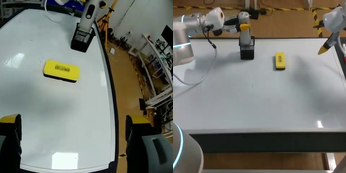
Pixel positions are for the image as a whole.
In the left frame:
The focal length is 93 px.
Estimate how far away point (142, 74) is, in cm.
190.6
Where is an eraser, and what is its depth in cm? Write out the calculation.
Location: (60, 70)
Edge pixels: (44, 66), (79, 74)
Apparent size = √((79 − 44)² + (74 − 66)²) = 36 px
Actual size ≈ 11.1 cm
Depth = focal length × actual size / apparent size = 93 × 11.1 / 36 = 28.7 cm
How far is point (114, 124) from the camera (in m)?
0.26
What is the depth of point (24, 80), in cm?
25.3
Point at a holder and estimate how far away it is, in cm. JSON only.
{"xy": [81, 41], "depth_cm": 35.6}
